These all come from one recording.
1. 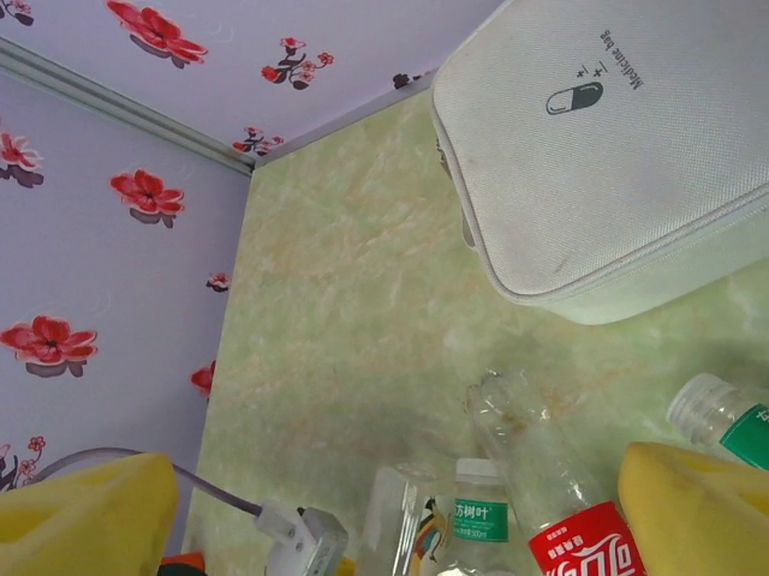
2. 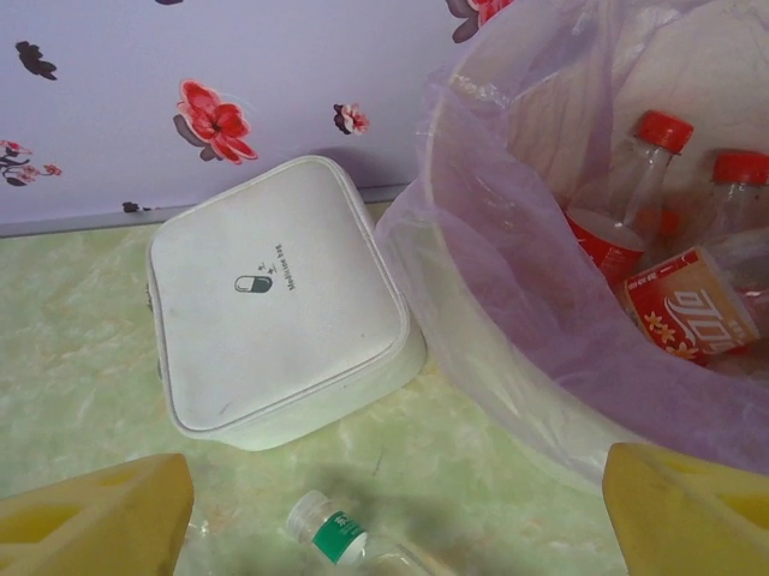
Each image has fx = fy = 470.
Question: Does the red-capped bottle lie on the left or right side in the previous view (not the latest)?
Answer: right

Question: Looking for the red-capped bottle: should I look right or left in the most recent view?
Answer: right

